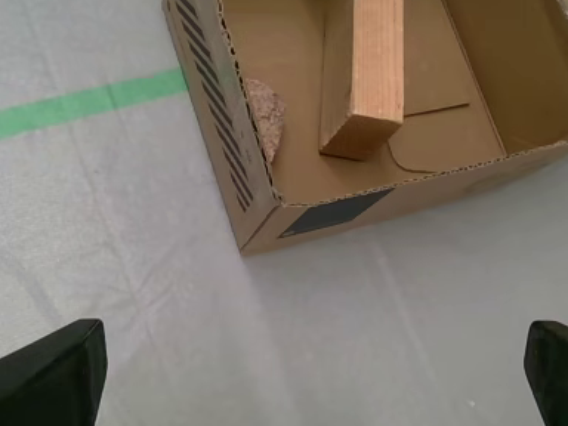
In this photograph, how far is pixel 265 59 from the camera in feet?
1.408

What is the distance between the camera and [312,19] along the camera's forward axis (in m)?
0.451

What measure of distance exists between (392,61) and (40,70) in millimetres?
232

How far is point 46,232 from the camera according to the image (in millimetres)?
355

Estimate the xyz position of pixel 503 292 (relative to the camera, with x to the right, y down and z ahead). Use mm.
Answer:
(161, 59, 429)

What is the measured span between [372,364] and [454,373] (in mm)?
62

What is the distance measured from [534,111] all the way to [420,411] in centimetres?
22.8

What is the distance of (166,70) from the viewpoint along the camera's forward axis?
411 mm

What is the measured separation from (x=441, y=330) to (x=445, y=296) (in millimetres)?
25

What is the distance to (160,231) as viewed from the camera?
1.229ft

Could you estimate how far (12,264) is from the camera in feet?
1.127

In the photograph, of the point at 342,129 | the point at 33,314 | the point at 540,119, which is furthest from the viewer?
the point at 540,119

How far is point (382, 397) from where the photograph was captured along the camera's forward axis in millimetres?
381

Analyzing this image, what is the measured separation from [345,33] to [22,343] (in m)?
0.285

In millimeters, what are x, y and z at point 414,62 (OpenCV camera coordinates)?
(102, -116, 464)

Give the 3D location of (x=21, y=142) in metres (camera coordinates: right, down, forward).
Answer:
(-0.168, -0.045, 0.368)

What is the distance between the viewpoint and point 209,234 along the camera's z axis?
38.3 centimetres

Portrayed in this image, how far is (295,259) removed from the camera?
393 mm

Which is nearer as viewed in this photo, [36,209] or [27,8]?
[36,209]

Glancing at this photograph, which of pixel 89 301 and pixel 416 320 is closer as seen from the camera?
pixel 89 301

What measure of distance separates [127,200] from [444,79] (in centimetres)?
26.3

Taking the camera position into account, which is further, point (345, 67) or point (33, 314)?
point (345, 67)

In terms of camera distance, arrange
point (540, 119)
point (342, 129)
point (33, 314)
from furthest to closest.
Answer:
point (540, 119) → point (342, 129) → point (33, 314)
